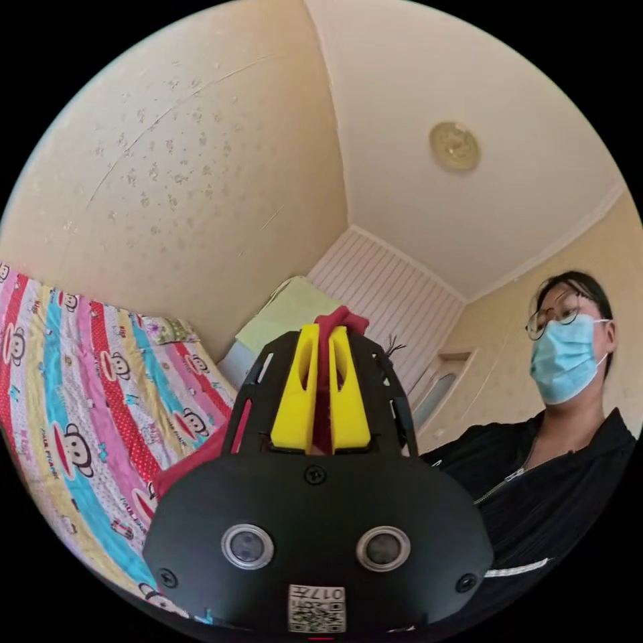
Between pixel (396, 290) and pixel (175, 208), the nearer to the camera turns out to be pixel (175, 208).
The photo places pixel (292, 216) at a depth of 6.1 ft.
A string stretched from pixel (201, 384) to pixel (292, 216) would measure 6.0 ft.
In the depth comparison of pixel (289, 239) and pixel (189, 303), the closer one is pixel (189, 303).
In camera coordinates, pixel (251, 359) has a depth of 7.4 ft.
